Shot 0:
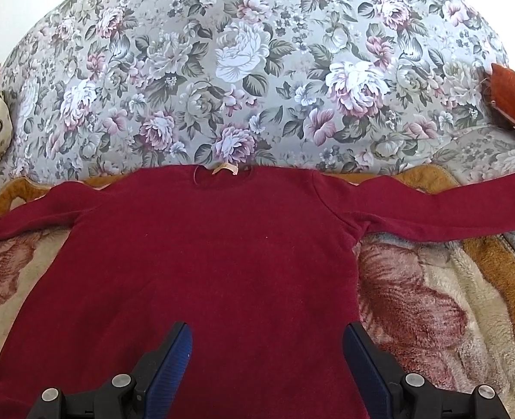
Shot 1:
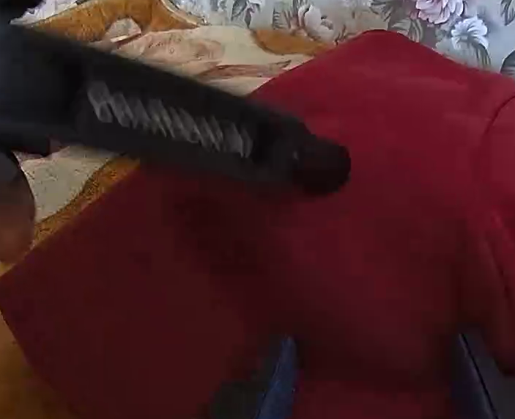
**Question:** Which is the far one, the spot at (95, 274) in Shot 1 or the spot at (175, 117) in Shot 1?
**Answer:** The spot at (95, 274) in Shot 1

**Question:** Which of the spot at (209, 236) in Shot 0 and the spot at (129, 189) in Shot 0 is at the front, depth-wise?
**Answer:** The spot at (209, 236) in Shot 0

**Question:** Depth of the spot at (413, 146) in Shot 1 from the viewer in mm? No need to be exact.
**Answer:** Approx. 155 mm

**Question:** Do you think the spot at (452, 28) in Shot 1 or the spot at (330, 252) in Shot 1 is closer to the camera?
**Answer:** The spot at (330, 252) in Shot 1

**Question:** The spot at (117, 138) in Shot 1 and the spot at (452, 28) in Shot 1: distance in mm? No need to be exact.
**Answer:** Approx. 332 mm

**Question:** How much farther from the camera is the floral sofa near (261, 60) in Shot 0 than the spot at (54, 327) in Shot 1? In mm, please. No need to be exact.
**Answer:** 302 mm

